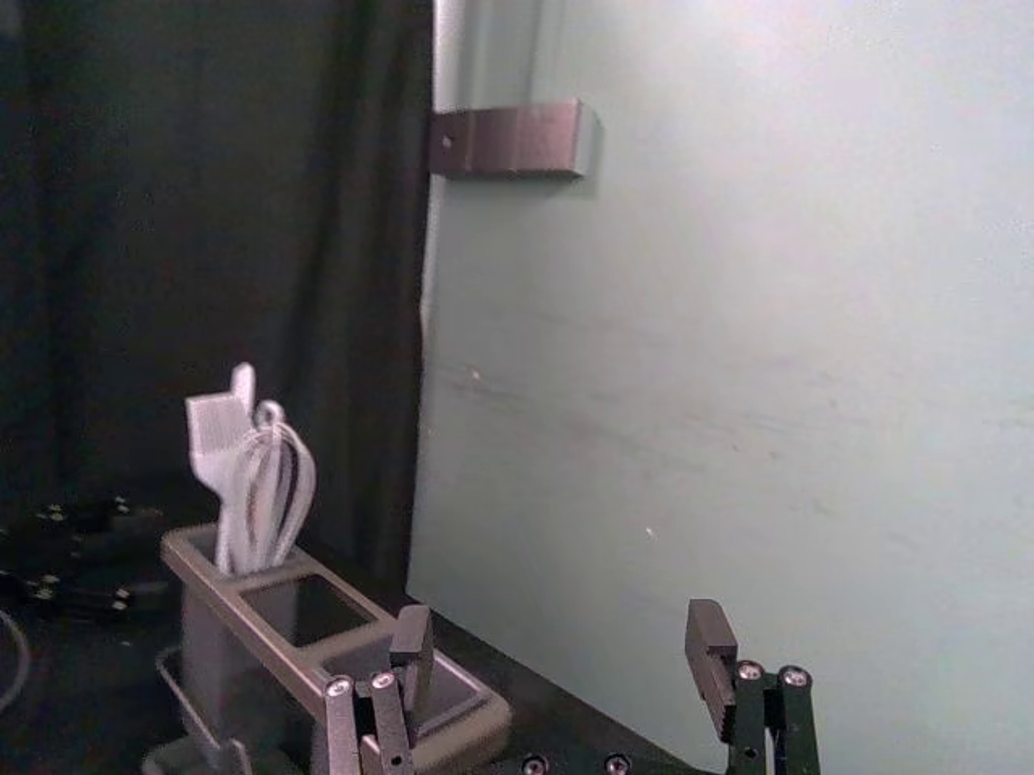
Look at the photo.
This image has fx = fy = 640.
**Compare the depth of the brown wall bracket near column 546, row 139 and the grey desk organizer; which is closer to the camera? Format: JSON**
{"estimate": "grey desk organizer"}

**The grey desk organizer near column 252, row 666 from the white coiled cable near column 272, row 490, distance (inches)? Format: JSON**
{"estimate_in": 3.9}

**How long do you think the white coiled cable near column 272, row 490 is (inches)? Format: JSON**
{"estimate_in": 3.8}

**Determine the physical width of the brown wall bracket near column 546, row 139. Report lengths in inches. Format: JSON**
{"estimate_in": 3.7}

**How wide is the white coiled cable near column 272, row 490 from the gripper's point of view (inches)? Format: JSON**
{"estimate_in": 1.9}

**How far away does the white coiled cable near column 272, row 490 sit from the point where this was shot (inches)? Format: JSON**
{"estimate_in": 14.1}

